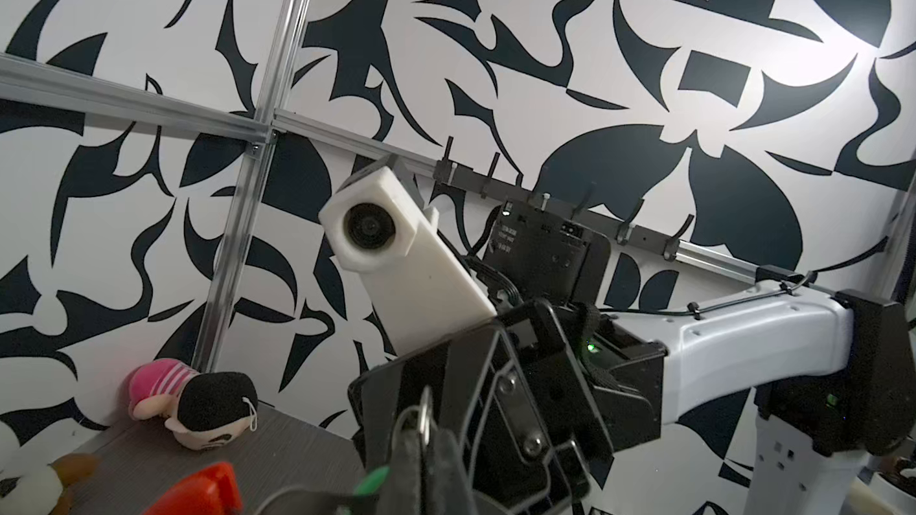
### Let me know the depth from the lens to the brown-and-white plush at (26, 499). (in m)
0.429 meters

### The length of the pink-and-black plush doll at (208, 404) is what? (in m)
0.181 meters

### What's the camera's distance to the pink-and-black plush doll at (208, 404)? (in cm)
57.8 centimeters

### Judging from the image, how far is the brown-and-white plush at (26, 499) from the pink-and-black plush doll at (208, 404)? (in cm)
18.5 centimeters

